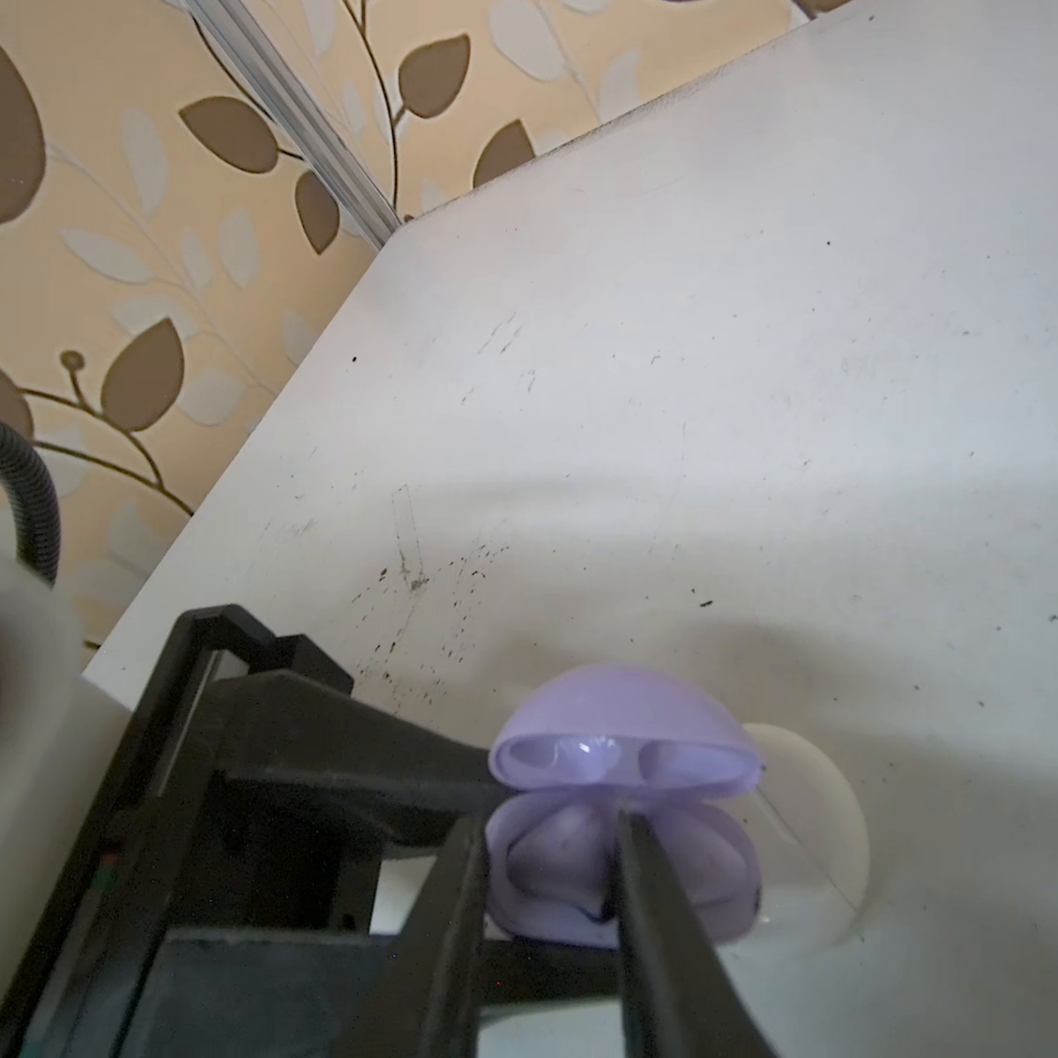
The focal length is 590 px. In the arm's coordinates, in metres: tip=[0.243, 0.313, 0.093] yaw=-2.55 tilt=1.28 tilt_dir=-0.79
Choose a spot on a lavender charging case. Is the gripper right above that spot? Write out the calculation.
Lavender charging case: at (699, 870)
Spot straight below the gripper: (580, 874)
Offset right in the image ≈ 0.017 m
Offset up in the image ≈ 0.000 m
Image right, in the arm's axes = (cos(yaw), sin(yaw)) = (cos(-2.55), sin(-2.55)) = (-0.830, -0.558)
Image up, in the arm's axes = (-sin(yaw), cos(yaw)) = (0.558, -0.830)
Move = offset right × image right + offset up × image up = 0.017 × (-0.830, -0.558) + 0.000 × (0.558, -0.830) = (-0.014, -0.009) m
Target = tip + move = (0.243, 0.313) + (-0.014, -0.009) = (0.229, 0.304) m
Length of the move = √((-0.014)² + (-0.009)²) = 0.017 m
Lined up (within 0.02 m)? 0.017 < 0.02, so yes
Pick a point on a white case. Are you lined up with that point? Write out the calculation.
White case: at (818, 826)
Spot straight below the gripper: (580, 874)
Offset right in the image ≈ 0.029 m
Offset up in the image ≈ 0.024 m
Image right, in the arm's axes = (cos(yaw), sin(yaw)) = (cos(-2.55), sin(-2.55)) = (-0.830, -0.558)
Image up, in the arm's axes = (-sin(yaw), cos(yaw)) = (0.558, -0.830)
Move = offset right × image right + offset up × image up = 0.029 × (-0.830, -0.558) + 0.024 × (0.558, -0.830) = (-0.011, -0.036) m
Target = tip + move = (0.243, 0.313) + (-0.011, -0.036) = (0.232, 0.277) m
Length of the move = √((-0.011)² + (-0.036)²) = 0.038 m
Lined up (within 0.02 m)? 0.038 ≥ 0.02, so no
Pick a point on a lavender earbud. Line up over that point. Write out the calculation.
Lavender earbud: at (554, 848)
Spot straight below the gripper: (580, 874)
Offset right in the image ≈ -0.004 m
Offset up in the image ≈ 0.004 m
Image right, in the arm's axes = (cos(yaw), sin(yaw)) = (cos(-2.55), sin(-2.55)) = (-0.830, -0.558)
Image up, in the arm's axes = (-sin(yaw), cos(yaw)) = (0.558, -0.830)
Move = offset right × image right + offset up × image up = -0.004 × (-0.830, -0.558) + 0.004 × (0.558, -0.830) = (0.006, -0.001) m
Target = tip + move = (0.243, 0.313) + (0.006, -0.001) = (0.249, 0.312) m
Length of the move = √(0.006² + (-0.001)²) = 0.006 m
Lined up to begin with (within 0.02 m)? 0.006 < 0.02, so yes
